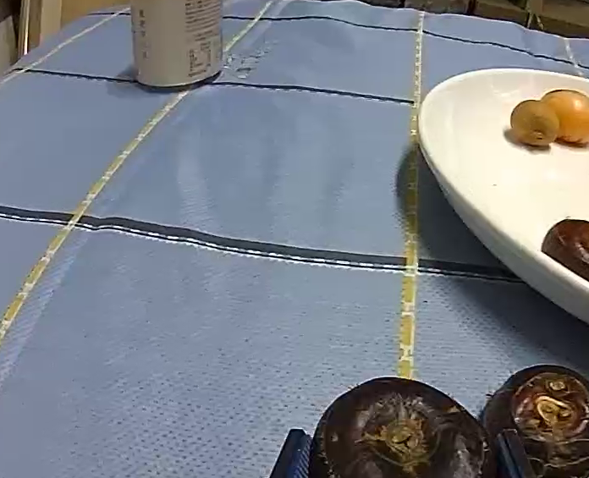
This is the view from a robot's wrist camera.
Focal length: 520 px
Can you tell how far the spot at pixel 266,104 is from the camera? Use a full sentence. Looking through the camera, the spot at pixel 266,104 is about 13.0 inches away.
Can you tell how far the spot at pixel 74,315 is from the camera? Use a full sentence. Looking through the camera, the spot at pixel 74,315 is about 7.5 inches away.
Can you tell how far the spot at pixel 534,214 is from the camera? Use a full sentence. Looking through the camera, the spot at pixel 534,214 is about 9.0 inches away.
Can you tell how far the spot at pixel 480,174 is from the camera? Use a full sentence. Looking through the camera, the spot at pixel 480,174 is about 9.7 inches away.
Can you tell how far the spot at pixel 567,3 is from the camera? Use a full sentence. Looking through the camera, the spot at pixel 567,3 is about 42.3 inches away.
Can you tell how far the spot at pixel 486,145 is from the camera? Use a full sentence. Looking through the camera, the spot at pixel 486,145 is about 10.7 inches away.
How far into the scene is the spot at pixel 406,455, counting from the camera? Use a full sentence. The depth of the spot at pixel 406,455 is 4.0 inches.
